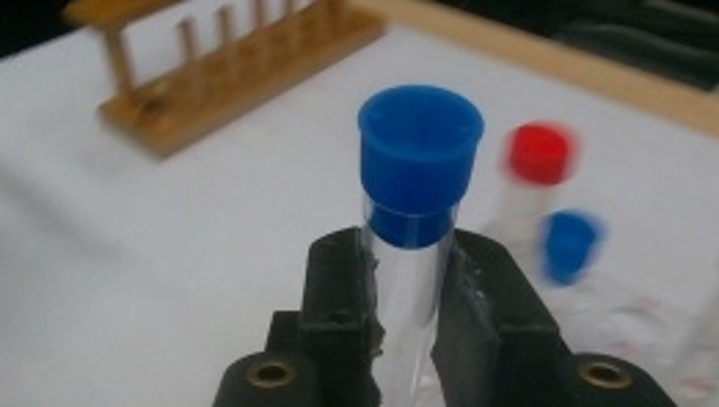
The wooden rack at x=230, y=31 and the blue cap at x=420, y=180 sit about 0.36 meters from each other.
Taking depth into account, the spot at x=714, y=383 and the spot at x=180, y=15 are 0.50 meters apart.
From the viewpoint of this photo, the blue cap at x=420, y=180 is 0.07 meters away.
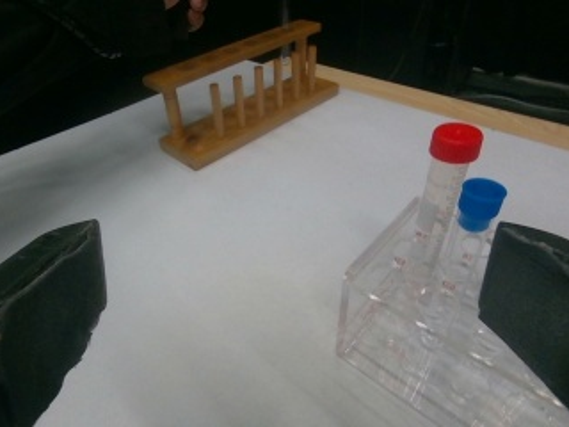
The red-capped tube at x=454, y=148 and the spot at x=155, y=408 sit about 0.20 meters from each other.
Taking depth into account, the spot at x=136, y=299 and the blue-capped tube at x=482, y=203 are 0.22 meters apart.
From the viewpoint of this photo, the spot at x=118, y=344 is 0.24 meters away.
